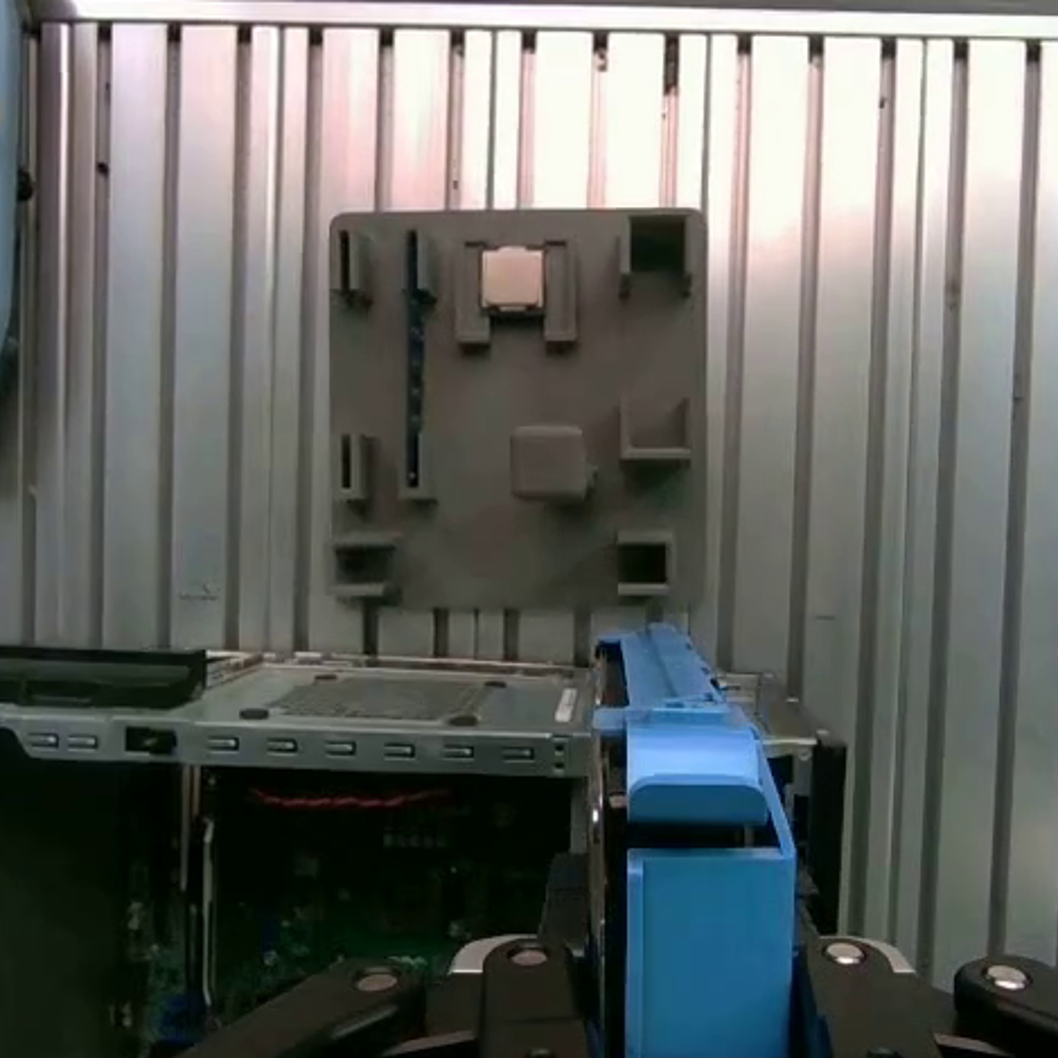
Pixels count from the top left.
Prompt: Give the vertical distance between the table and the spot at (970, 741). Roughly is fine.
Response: about 0 cm

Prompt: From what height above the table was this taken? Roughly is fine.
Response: about 50 cm

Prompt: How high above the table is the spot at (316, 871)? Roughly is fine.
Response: about 2 cm

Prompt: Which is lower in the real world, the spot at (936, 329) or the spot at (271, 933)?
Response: the spot at (936, 329)

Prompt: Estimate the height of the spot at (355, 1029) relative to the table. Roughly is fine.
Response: about 41 cm

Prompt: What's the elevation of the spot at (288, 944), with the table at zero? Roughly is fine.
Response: about 2 cm

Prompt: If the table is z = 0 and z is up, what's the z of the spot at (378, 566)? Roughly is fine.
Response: about 2 cm

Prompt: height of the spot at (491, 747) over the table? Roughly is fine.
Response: about 17 cm

